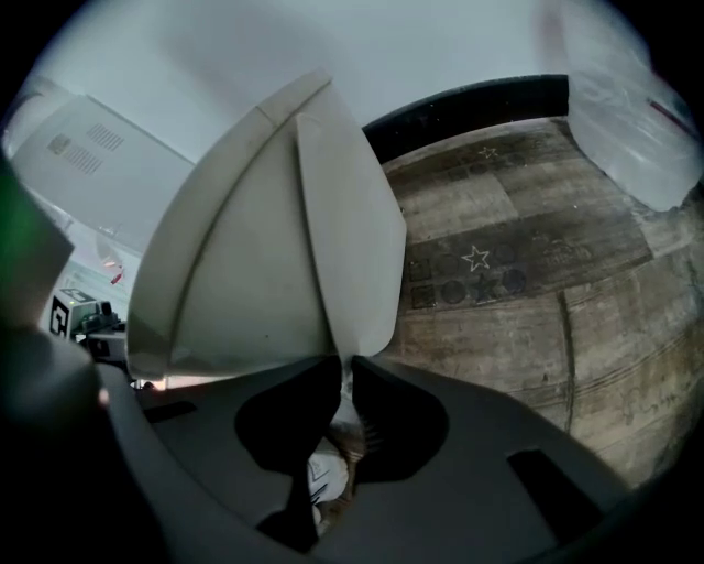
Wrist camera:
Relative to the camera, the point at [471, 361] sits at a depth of 14.9 cm.
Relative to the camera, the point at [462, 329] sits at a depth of 16.6 cm.
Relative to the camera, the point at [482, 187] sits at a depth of 19.6 cm.
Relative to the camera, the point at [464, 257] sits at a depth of 18.8 cm.
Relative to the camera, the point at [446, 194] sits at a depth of 22.8 cm.
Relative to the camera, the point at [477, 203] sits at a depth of 19.5 cm.
